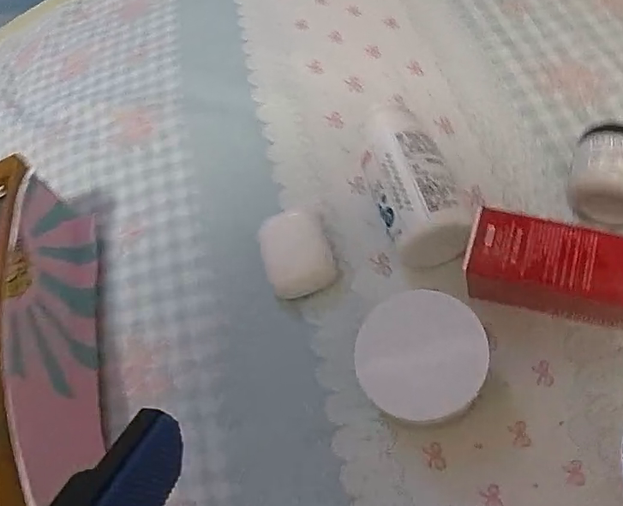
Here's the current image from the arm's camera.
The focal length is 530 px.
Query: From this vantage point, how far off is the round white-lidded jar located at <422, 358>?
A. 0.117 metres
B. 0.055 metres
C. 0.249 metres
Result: C
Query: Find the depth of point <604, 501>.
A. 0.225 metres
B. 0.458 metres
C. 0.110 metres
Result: A
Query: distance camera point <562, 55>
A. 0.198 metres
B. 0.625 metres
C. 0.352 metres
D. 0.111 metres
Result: C
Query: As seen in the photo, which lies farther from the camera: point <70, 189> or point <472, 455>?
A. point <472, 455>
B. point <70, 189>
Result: B
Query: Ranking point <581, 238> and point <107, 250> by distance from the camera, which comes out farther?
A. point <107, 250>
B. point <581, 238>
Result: A
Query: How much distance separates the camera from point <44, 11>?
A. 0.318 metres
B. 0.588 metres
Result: B
